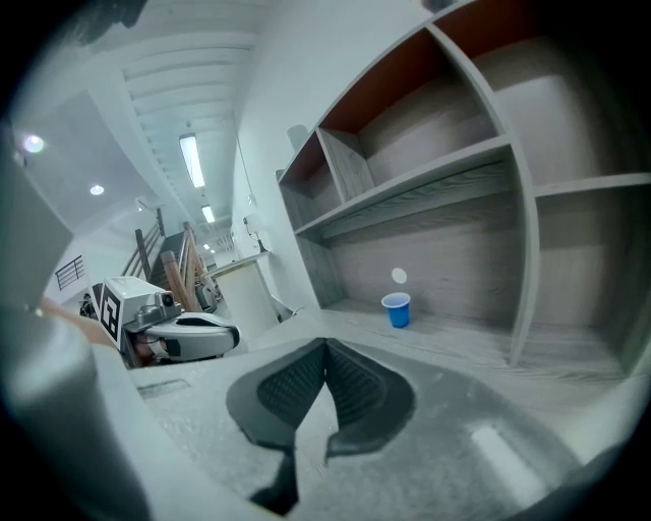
Prompt: Checking: how far is the spot at pixel 244,179 from the blue cup seen at 397,309? [metres]
Response: 1.94 m

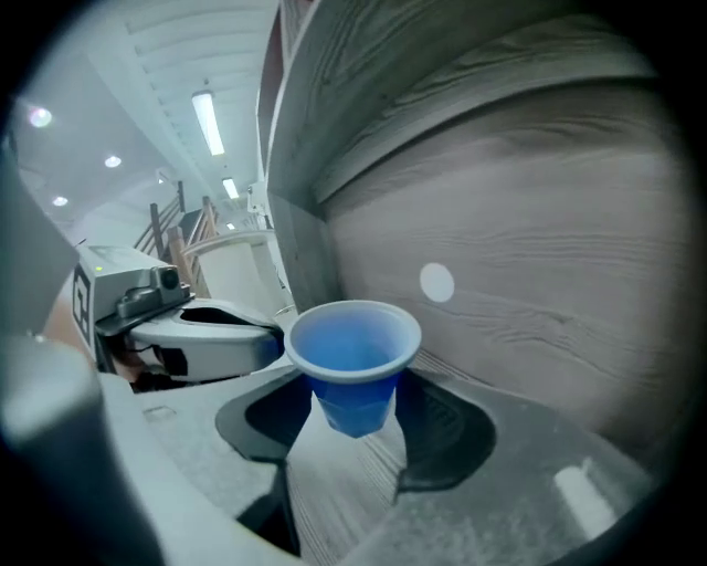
Prompt: Checking: how far is the small blue cup seen at 355,354 from the spot at pixel 417,426? [metres]
Response: 0.06 m

